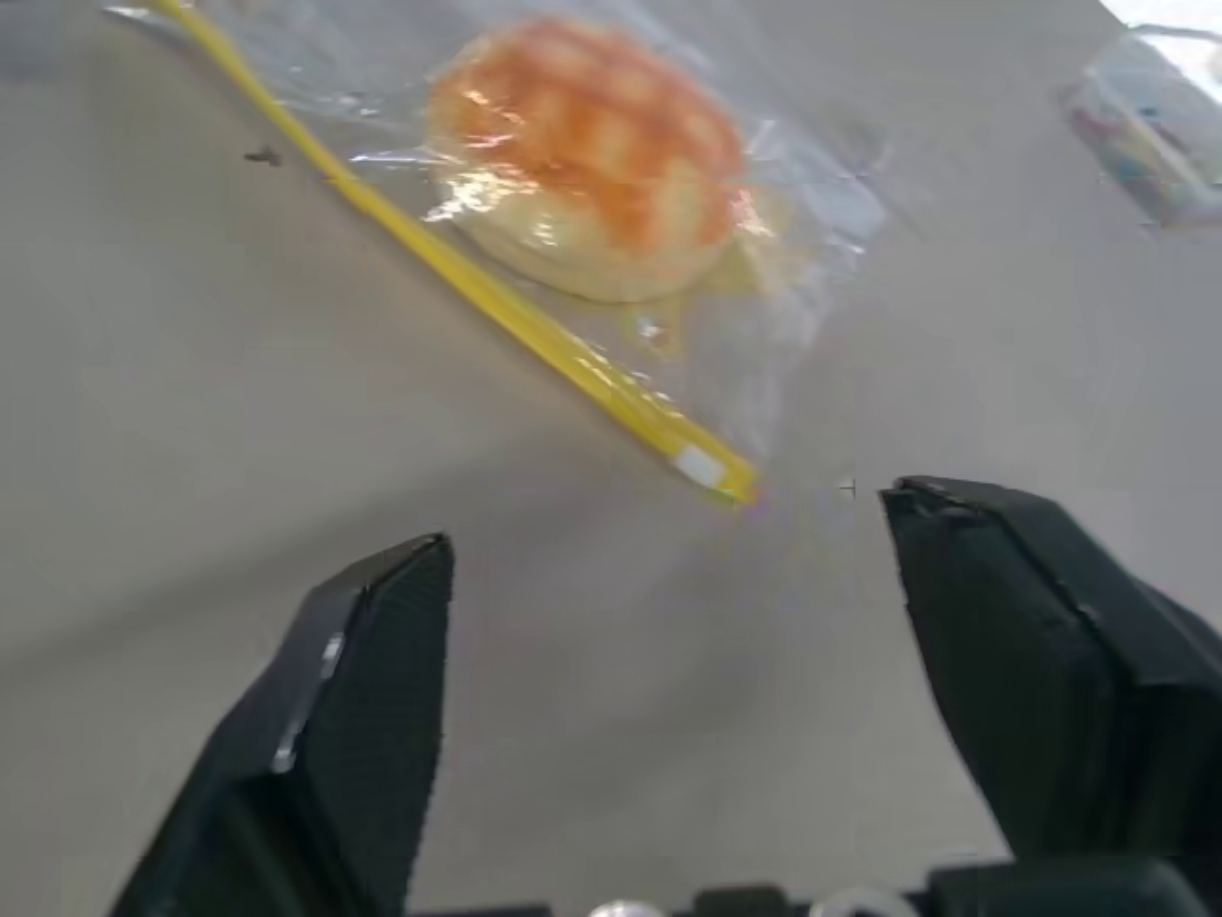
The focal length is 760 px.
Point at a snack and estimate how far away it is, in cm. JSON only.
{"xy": [587, 163], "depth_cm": 18.8}
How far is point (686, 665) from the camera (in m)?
0.15
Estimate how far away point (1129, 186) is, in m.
0.38
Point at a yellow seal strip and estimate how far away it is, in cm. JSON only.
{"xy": [694, 449], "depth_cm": 18.7}
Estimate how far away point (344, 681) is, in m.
0.07
